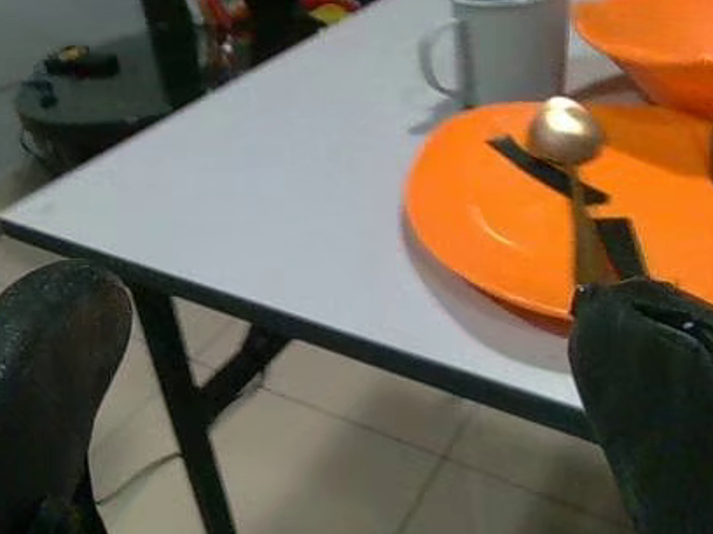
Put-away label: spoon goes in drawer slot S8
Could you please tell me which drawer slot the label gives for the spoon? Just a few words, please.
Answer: Slot S8
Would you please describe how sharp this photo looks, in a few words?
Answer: Rather soft and blurry
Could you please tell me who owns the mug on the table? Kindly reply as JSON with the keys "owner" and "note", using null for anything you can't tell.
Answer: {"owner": null, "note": "The photo does not show who owns the mug."}
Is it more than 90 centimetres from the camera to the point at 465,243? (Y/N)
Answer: N
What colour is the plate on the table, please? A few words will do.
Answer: Bright orange
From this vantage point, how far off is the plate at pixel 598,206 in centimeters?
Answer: 39.4
